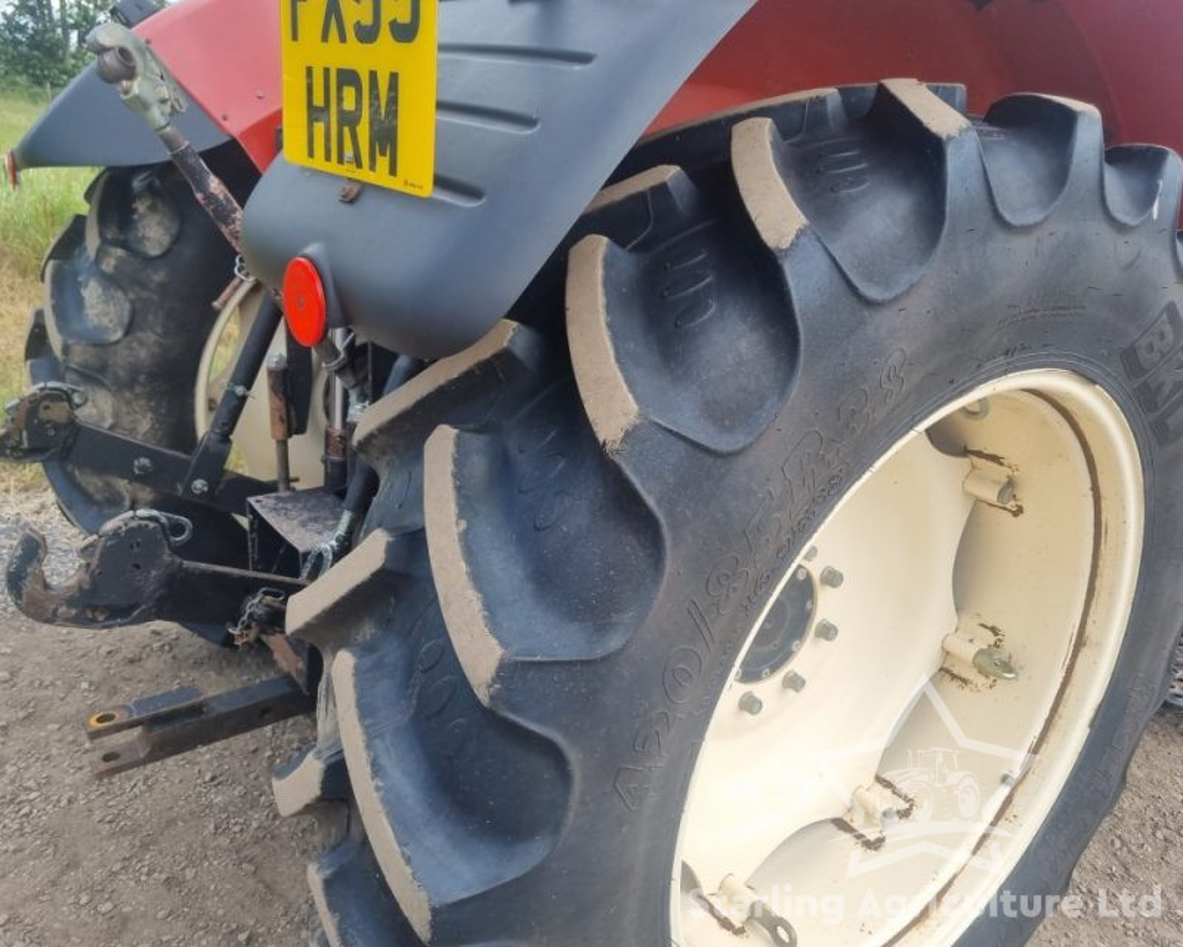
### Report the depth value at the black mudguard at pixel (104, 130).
About 3.45 m.

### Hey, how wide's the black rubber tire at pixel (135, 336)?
About 0.45 m.

